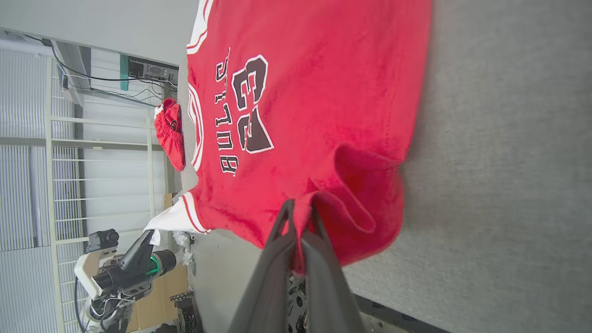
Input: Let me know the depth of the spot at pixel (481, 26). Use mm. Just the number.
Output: 91
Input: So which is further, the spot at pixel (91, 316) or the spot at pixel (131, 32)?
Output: spot at pixel (131, 32)
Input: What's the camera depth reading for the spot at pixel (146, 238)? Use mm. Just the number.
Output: 358
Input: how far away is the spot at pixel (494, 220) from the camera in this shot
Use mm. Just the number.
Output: 90
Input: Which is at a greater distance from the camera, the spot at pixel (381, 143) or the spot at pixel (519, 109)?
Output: spot at pixel (381, 143)
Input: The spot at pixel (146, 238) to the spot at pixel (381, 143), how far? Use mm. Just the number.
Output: 391
